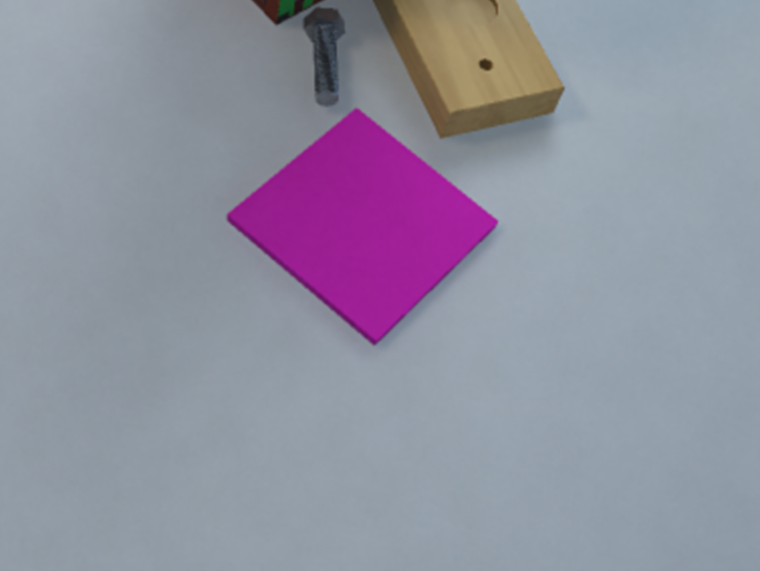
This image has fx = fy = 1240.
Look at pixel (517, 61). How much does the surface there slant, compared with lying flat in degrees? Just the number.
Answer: 0
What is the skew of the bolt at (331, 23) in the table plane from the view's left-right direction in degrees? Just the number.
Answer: 87
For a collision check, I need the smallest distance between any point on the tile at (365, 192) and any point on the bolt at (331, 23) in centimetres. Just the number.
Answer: 0.7
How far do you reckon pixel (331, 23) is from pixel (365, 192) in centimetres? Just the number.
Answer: 8.1
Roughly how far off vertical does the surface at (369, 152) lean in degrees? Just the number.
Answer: 90
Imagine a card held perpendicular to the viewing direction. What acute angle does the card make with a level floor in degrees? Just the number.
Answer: 31
